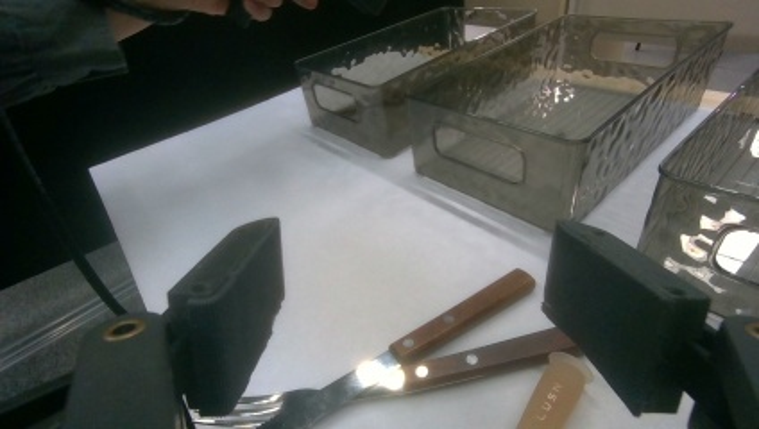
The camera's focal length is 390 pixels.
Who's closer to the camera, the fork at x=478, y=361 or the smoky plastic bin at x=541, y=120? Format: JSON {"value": "fork"}
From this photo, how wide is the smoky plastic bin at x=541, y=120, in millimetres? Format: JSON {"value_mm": 273}
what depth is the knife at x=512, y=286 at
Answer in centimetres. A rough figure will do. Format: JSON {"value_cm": 23}
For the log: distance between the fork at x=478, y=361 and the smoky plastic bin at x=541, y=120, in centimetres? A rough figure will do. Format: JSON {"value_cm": 29}
